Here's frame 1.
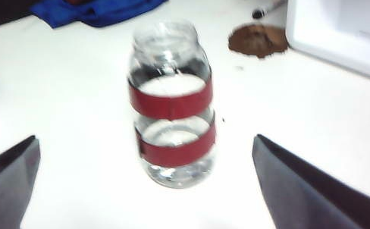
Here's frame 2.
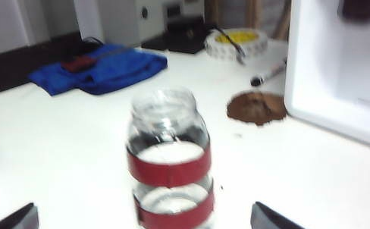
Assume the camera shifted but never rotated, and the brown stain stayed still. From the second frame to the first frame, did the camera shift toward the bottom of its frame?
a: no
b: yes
b: yes
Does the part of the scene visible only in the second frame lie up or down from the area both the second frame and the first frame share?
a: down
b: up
b: up
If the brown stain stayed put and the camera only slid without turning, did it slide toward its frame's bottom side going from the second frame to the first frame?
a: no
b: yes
b: yes
